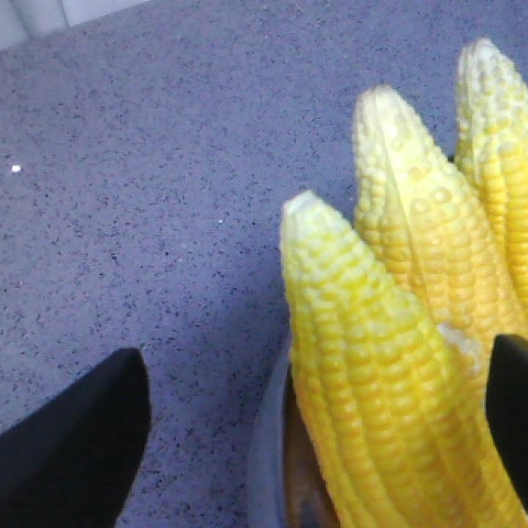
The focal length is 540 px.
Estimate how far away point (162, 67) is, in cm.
40.2
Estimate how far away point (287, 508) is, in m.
0.15
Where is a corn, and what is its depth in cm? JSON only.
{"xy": [393, 418], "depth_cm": 12.6}
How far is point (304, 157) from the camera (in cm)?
37.5
